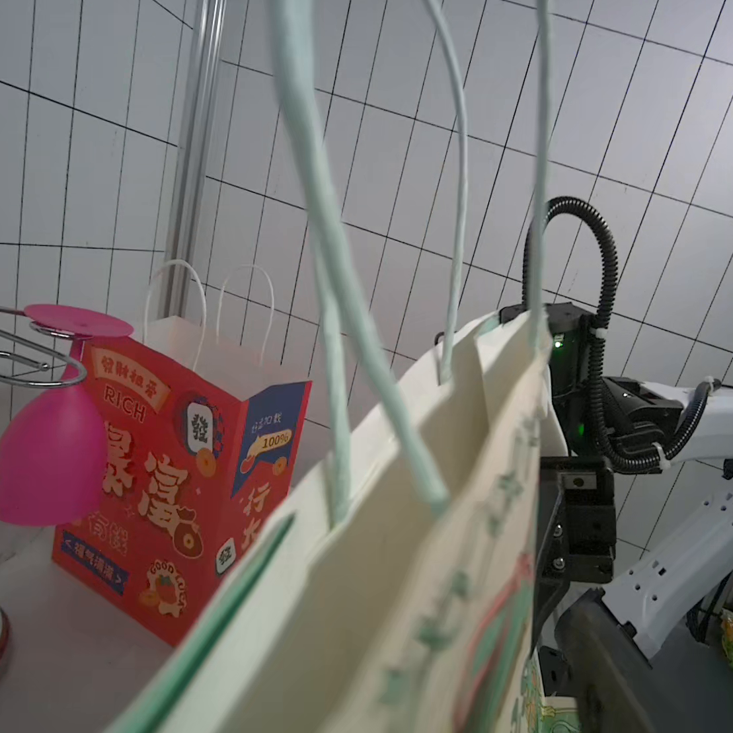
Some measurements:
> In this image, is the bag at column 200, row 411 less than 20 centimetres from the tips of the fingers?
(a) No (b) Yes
(a) No
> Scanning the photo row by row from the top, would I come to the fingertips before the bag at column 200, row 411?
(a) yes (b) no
(b) no
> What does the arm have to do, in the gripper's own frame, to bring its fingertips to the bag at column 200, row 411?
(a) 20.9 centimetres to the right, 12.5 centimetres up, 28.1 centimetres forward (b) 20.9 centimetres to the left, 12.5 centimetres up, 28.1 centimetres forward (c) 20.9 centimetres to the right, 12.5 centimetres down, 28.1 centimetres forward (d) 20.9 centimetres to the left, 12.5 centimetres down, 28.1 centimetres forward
(d) 20.9 centimetres to the left, 12.5 centimetres down, 28.1 centimetres forward
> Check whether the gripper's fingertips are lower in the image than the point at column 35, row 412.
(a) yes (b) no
(a) yes
